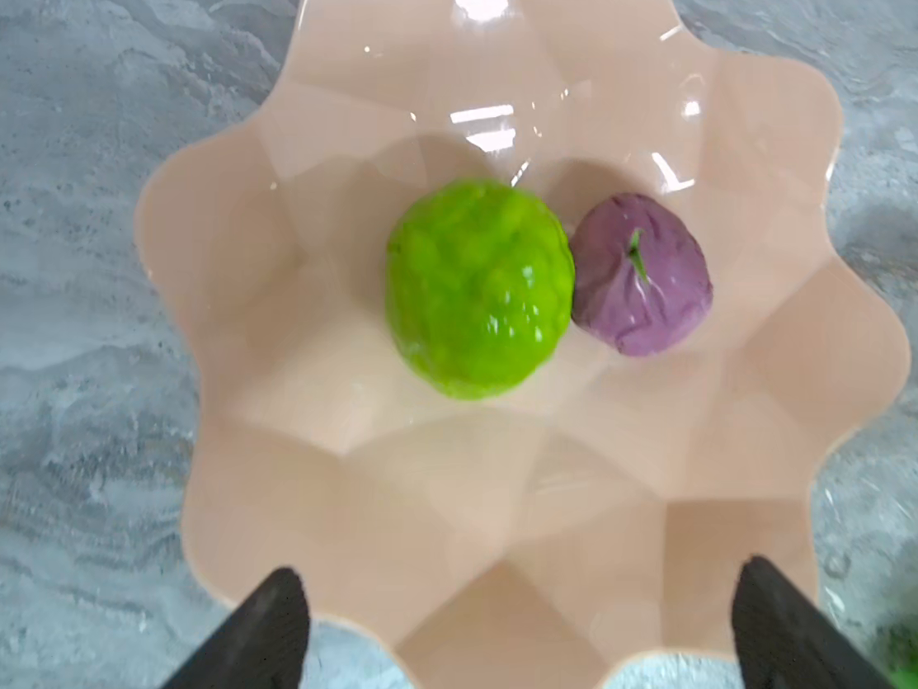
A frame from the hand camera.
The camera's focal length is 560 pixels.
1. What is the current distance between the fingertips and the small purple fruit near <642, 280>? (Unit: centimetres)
Estimated at 11.9 centimetres.
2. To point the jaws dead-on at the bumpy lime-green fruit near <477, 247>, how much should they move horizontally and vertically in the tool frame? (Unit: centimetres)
Move the gripper 1.1 centimetres to the left and 2.0 centimetres up.
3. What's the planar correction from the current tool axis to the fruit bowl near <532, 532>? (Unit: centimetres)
The alignment correction needed for the fruit bowl near <532, 532> in the tool frame is 0.7 centimetres to the right and 8.6 centimetres down.
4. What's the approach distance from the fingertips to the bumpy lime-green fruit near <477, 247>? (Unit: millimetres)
93 millimetres forward.
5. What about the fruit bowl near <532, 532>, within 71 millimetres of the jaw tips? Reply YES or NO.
NO
